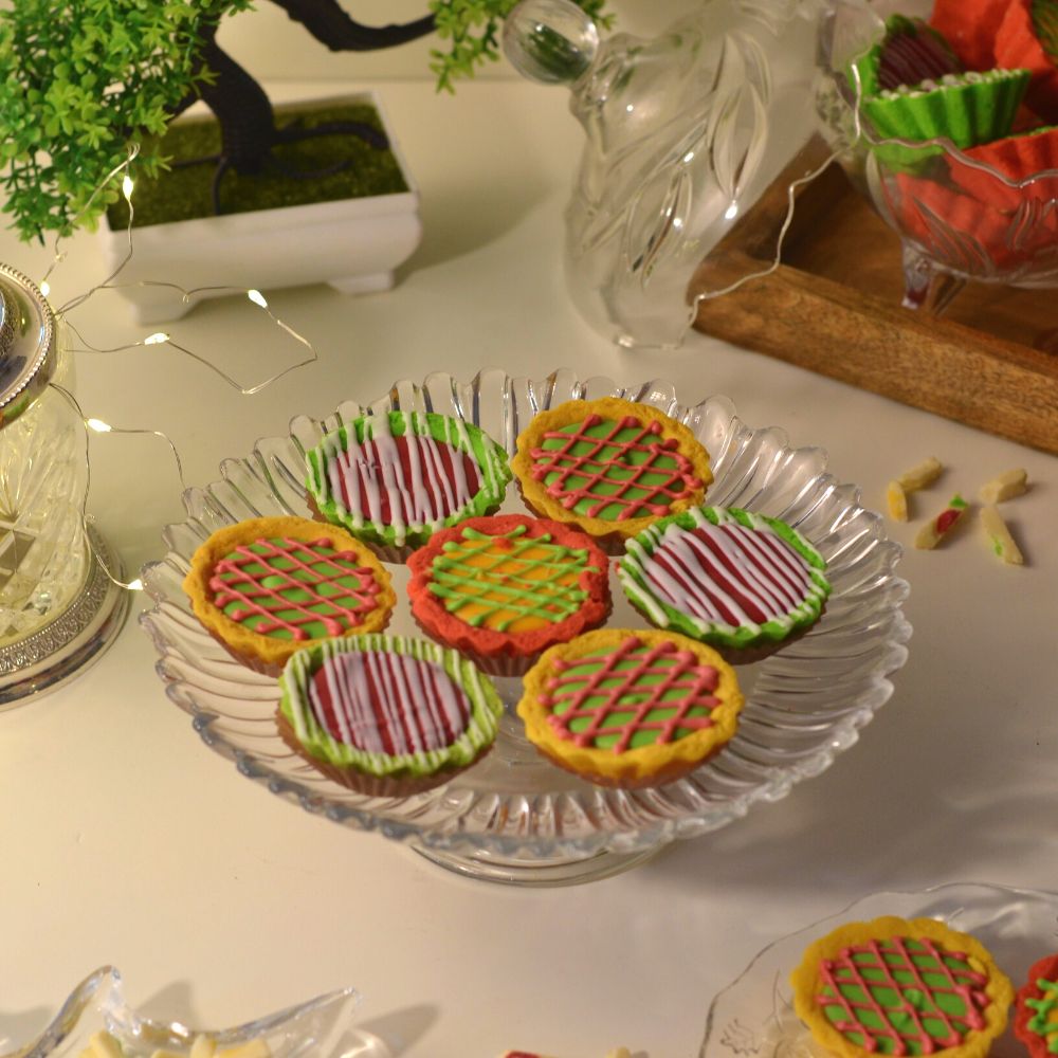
From the camera's point of view, which is nearer: the decorated tart at [630, 707] or the white ceramic planter at [268, 249]?
[1] the white ceramic planter [2] the decorated tart
2
What's your best estimate of how long the white ceramic planter at [268, 249] is?
[1] 25.6 centimeters [2] 9.2 centimeters [3] 13.0 centimeters [4] 18.2 centimeters
3
How wide does the tart with red icing drizzle at [387, 713] measure?
[1] 3.1 centimeters [2] 6.8 centimeters
2
What is the depth value of the tart with red icing drizzle at [387, 713]?
[1] 39.9 centimeters [2] 120.8 centimeters [3] 69.5 centimeters
3
